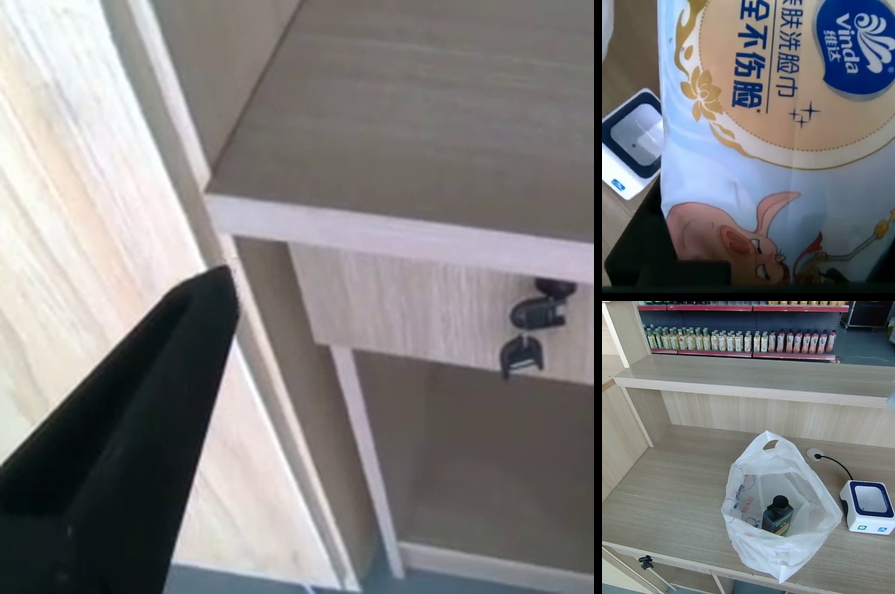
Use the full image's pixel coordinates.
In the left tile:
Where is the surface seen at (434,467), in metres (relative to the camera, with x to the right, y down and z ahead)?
(0.167, 0.207, 0.920)

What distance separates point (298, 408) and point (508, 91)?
0.941ft

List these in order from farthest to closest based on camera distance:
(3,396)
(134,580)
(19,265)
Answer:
(3,396) → (19,265) → (134,580)

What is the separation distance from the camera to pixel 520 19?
1.475ft

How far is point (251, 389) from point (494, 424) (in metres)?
0.493

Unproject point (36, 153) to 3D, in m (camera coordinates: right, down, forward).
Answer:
(-0.117, -0.066, 0.397)

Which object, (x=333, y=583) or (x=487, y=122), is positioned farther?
(x=333, y=583)

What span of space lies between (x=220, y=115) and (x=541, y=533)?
65.0cm

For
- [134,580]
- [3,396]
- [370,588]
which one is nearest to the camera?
[134,580]

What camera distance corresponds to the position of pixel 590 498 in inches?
33.60

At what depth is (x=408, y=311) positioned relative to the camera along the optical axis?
0.448m

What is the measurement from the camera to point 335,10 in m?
0.475

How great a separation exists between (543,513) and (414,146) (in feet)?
2.000

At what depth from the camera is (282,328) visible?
1.708ft

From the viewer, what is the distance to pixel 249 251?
45.2cm

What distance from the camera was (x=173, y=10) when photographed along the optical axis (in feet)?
1.145

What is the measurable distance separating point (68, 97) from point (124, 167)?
1.59 inches

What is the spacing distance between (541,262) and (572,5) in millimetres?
194

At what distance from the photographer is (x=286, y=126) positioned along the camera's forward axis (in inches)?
16.44

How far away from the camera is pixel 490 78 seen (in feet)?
1.380

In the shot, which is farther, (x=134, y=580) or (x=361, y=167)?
(x=361, y=167)

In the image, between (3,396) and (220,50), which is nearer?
(220,50)

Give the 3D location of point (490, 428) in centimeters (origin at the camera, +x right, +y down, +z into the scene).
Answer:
(23.9, 16.6, 93.1)
